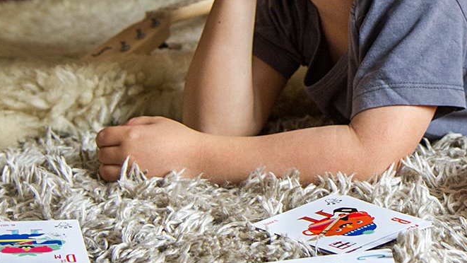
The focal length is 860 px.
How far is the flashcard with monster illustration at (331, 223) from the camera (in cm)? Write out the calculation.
Opposite edges: (254, 225), (429, 223)
Physical size ≈ 15.8 cm
Size in the image = √((429 − 254)² + (225 − 223)²) = 175 px
Distance from the camera = focal length × physical size ÷ size in the image = 860 × 15.8 ÷ 175 = 77.6 cm
